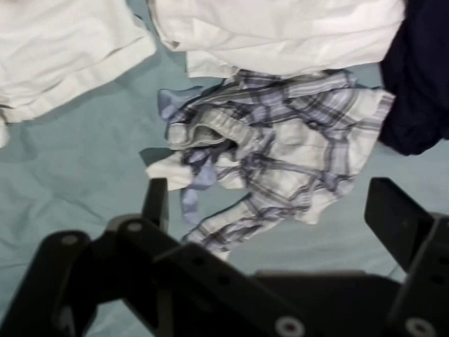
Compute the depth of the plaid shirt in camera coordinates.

60.3 cm

